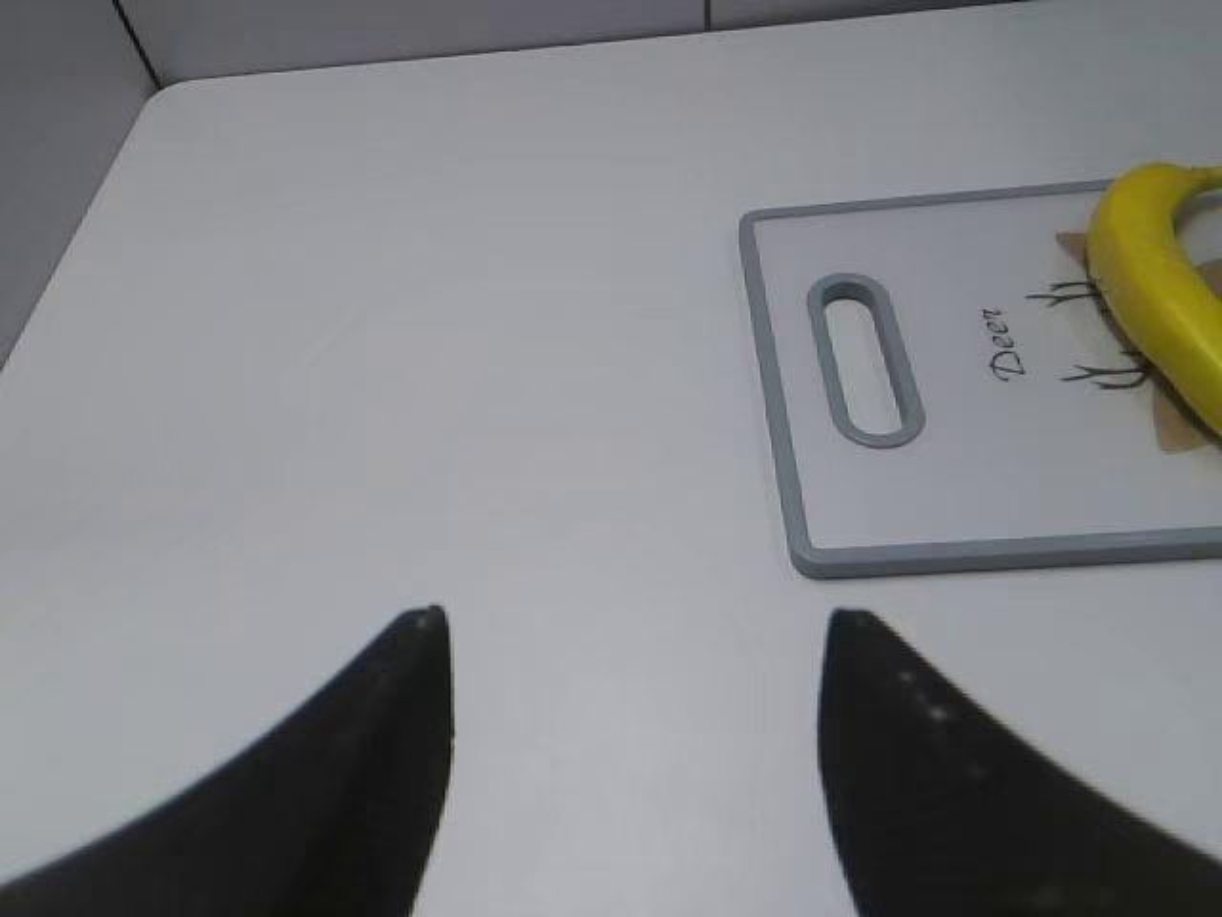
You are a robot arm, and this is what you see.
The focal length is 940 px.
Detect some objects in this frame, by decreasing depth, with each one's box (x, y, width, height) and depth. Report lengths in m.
1. yellow banana: [1086, 164, 136, 270]; 0.416 m
2. white cutting board: [741, 185, 481, 392]; 0.396 m

